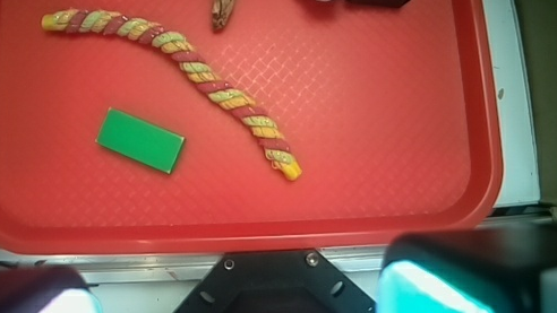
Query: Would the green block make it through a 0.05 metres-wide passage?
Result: yes
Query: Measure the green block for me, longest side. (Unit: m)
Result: 0.061
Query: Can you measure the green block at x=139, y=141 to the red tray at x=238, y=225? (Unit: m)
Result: 0.095
